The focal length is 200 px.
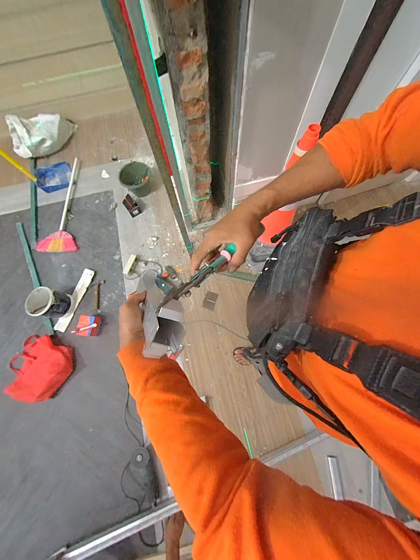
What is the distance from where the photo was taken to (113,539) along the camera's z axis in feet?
3.139

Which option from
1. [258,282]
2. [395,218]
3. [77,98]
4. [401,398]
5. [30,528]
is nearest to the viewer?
[401,398]

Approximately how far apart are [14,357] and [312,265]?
184.3 cm

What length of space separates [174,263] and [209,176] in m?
0.640

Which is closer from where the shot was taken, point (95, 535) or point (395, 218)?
point (395, 218)

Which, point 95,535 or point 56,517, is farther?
point 56,517

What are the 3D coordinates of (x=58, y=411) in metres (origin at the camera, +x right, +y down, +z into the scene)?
(-0.964, 0.839, 1.291)

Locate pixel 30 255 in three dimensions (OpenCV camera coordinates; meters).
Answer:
(-1.319, -0.179, 1.487)

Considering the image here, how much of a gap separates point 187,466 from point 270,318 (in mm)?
189

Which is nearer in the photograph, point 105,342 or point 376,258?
point 376,258

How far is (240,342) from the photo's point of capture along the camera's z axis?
1332 mm

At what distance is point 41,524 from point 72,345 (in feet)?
3.033

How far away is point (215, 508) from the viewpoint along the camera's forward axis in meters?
0.193

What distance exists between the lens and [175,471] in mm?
218

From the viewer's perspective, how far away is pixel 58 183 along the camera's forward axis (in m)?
1.762

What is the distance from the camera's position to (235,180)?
46.38 inches

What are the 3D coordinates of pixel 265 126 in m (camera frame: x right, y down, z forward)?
(0.263, -0.722, 0.956)

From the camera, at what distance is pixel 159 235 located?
1564 millimetres

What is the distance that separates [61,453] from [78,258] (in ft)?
4.144

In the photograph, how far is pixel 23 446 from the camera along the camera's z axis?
1.244 meters

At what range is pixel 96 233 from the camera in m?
1.598

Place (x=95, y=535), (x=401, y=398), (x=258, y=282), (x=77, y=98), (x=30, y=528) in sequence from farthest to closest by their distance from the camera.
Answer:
(x=77, y=98) > (x=30, y=528) > (x=95, y=535) > (x=258, y=282) > (x=401, y=398)

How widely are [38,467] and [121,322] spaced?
1.626 meters
